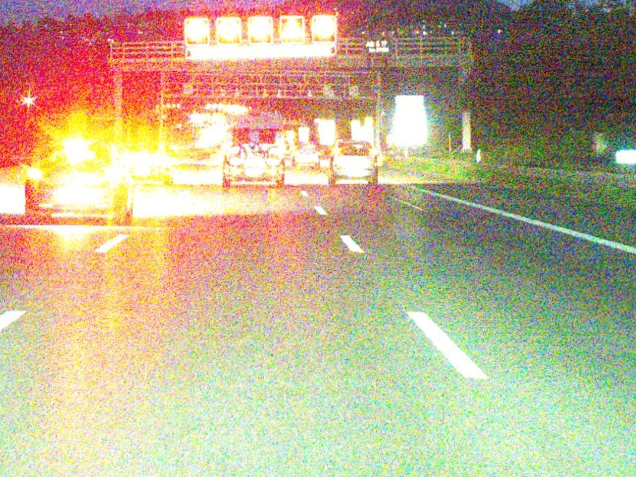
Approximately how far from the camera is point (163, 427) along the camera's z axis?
1310 cm

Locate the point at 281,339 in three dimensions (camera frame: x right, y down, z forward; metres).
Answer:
(-0.27, 0.75, 18.72)

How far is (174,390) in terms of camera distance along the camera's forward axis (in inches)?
591

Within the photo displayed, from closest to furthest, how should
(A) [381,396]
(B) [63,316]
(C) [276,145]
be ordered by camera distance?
(A) [381,396]
(B) [63,316]
(C) [276,145]

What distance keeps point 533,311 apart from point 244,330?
3.60 metres

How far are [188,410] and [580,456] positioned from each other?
2729 millimetres

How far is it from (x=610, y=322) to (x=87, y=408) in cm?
783

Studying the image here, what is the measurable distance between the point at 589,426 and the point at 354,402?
165 cm

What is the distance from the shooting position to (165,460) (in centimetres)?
1175

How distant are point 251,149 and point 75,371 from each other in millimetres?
63263

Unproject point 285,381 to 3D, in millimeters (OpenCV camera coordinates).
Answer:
(-202, 889, 15602)

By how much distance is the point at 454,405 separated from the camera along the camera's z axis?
1426cm

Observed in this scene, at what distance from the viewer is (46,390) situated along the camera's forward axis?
49.0 feet

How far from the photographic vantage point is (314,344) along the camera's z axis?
18.4 meters

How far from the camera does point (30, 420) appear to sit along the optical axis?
13.3 metres

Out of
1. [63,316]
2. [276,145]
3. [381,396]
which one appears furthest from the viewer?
[276,145]

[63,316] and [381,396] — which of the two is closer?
[381,396]

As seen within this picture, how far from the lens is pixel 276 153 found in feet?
260

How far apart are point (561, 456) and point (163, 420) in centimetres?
253

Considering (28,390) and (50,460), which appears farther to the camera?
(28,390)

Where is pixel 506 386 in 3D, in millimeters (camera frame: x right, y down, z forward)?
(1155, 899, 15378)

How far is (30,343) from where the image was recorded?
59.6 ft
